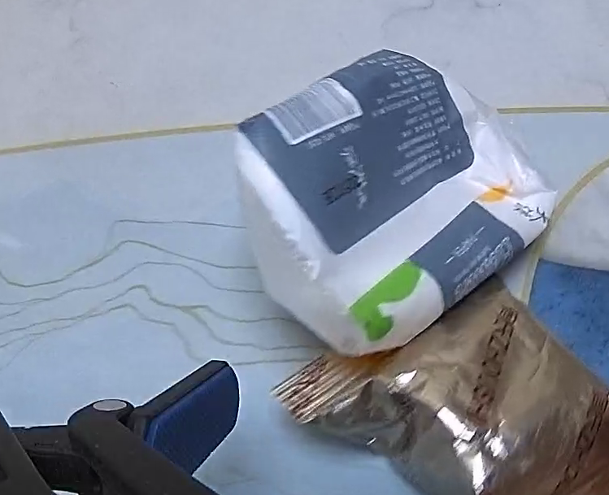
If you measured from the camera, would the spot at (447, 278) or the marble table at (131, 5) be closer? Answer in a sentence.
Of the marble table at (131, 5) and the spot at (447, 278), the one nearer the lens is the spot at (447, 278).
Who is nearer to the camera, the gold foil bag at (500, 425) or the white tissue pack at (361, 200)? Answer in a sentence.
For the gold foil bag at (500, 425) versus the white tissue pack at (361, 200), closer to the camera is the gold foil bag.
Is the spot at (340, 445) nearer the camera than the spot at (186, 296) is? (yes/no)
yes
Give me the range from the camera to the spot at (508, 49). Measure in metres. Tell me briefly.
The camera is separated from the spot at (508, 49) by 0.296m.
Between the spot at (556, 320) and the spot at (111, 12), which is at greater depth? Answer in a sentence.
Out of the spot at (556, 320) and the spot at (111, 12), the one further from the camera is the spot at (111, 12).
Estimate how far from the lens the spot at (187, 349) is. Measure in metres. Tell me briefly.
The spot at (187, 349) lies at roughly 0.217m from the camera.
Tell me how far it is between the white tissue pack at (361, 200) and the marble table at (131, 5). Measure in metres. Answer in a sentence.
The direct distance between the white tissue pack at (361, 200) and the marble table at (131, 5) works out to 0.245m.
